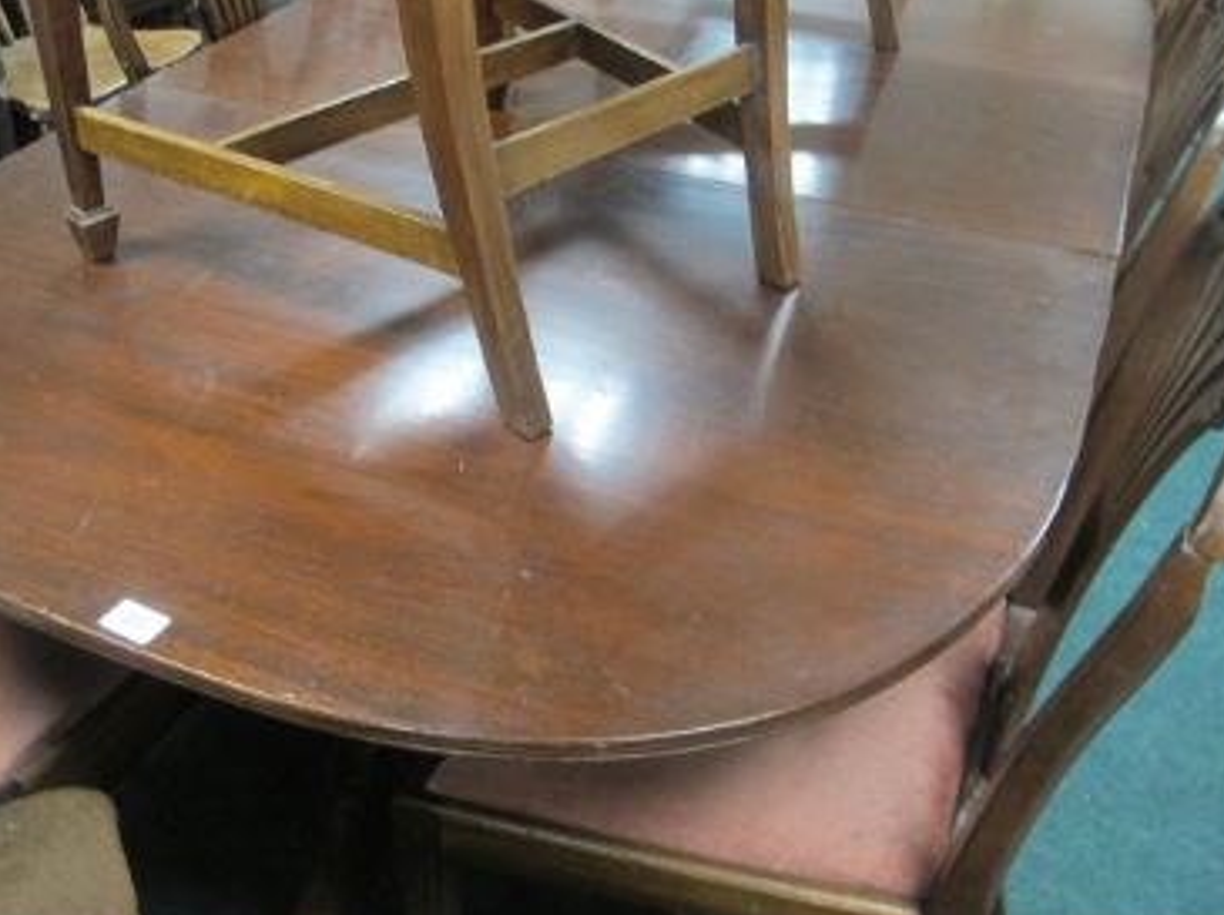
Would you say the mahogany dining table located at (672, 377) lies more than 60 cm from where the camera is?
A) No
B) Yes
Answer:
B
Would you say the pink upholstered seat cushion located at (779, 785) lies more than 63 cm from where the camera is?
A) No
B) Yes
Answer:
B
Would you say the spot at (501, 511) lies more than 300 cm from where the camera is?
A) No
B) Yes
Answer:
A
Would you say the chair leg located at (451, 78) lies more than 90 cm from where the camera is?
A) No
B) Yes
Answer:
B
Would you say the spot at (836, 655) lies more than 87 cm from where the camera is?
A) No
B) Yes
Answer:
B
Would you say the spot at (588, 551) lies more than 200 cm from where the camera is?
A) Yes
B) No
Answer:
B
